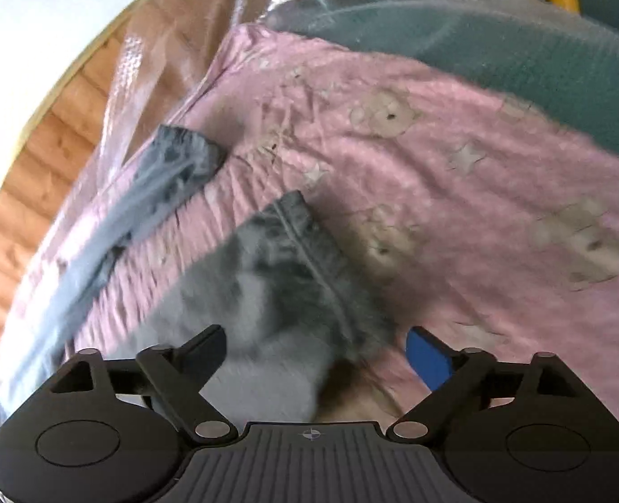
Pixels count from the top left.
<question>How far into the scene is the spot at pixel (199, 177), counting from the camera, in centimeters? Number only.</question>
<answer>41.6</answer>
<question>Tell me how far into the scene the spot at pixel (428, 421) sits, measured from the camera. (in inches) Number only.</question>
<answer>2.4</answer>
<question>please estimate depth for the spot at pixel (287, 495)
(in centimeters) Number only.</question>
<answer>4.2</answer>
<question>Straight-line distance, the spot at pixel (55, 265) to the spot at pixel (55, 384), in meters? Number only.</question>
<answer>0.626</answer>
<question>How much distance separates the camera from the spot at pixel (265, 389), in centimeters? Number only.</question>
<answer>24.0</answer>
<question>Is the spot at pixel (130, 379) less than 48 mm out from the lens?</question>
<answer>no</answer>
